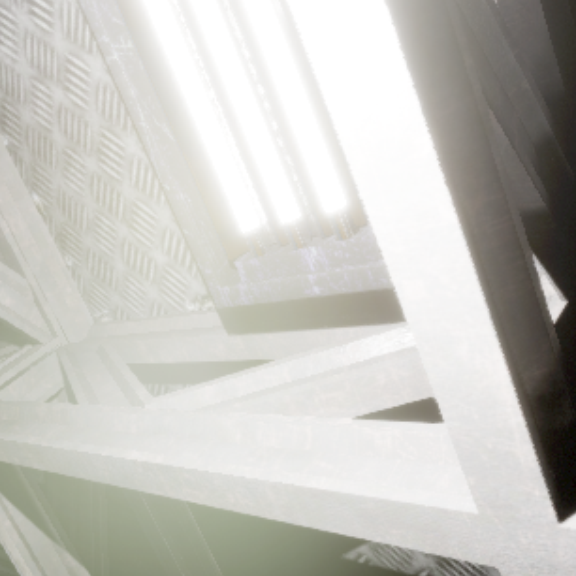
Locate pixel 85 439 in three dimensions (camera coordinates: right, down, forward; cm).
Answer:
(-59, 44, 167)

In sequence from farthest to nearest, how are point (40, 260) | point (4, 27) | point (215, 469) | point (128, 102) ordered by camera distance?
point (40, 260)
point (4, 27)
point (128, 102)
point (215, 469)

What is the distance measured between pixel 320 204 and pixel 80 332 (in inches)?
64.2

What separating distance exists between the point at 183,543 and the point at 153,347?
134 cm

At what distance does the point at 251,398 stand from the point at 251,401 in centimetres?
11

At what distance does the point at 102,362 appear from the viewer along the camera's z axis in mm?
2234

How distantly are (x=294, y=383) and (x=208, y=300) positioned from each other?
2.42ft

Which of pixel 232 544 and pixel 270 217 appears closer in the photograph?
pixel 270 217

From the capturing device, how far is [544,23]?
115 cm

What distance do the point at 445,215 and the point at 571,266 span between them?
564 millimetres

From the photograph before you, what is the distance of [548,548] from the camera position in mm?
902

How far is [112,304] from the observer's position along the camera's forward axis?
8.25 ft

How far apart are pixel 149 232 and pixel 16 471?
1.12m

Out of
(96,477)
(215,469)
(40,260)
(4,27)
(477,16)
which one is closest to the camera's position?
(477,16)

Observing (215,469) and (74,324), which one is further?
(74,324)

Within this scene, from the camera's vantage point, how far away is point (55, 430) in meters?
1.80

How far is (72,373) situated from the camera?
6.94 feet

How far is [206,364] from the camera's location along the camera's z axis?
2.38 meters

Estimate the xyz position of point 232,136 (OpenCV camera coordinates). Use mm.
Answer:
(-137, -356, 1410)

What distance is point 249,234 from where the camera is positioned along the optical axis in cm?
149

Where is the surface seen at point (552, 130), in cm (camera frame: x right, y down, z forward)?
(45, -28, 117)

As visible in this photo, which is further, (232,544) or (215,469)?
(232,544)

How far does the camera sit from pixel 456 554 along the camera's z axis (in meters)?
1.00
